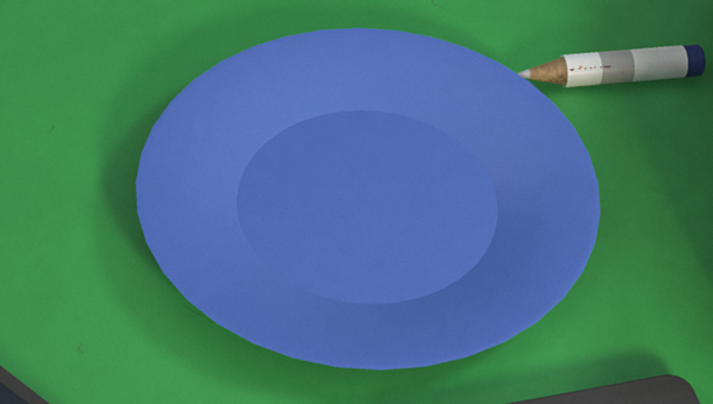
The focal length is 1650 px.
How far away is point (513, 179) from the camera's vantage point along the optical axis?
30.94 inches

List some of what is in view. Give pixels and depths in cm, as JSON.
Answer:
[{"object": "marker", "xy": [620, 66], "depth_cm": 83.4}]

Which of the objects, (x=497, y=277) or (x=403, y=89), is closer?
(x=497, y=277)

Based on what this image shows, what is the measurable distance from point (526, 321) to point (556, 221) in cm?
6.6

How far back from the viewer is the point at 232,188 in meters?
0.777

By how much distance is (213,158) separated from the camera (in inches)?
30.84

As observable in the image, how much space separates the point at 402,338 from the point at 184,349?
0.095 meters

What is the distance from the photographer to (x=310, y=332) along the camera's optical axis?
2.333ft

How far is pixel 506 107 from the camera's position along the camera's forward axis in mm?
811

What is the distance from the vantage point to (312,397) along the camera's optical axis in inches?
27.72

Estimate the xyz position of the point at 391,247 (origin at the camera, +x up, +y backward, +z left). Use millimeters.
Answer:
(-21, -758, -16)

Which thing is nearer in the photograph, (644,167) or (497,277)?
(497,277)

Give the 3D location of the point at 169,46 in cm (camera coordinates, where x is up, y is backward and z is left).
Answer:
(8.0, -84.9, 9.6)

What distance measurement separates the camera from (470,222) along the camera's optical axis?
771 millimetres

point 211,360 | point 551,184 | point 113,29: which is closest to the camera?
point 211,360

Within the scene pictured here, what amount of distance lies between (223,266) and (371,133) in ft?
0.379

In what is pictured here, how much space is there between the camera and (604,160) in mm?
808

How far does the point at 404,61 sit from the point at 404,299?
0.482ft
